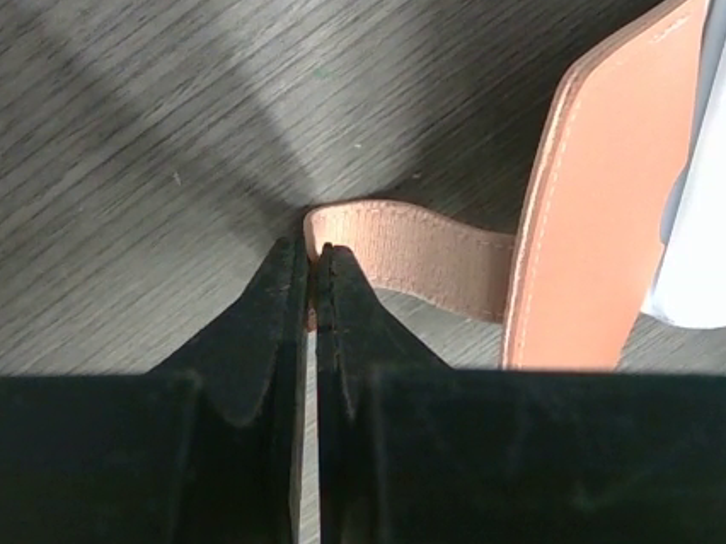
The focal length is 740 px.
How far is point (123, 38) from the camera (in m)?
0.12
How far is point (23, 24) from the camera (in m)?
0.12
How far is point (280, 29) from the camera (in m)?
0.13
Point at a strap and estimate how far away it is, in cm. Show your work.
Location: (425, 258)
Opposite edges: (396, 292), (422, 207)
Apparent size = √((422 − 396)² + (292 − 207)²) = 89 px
Actual size ≈ 2.1 cm
Depth = focal length × actual size / apparent size = 740 × 2.1 / 89 = 17.5 cm
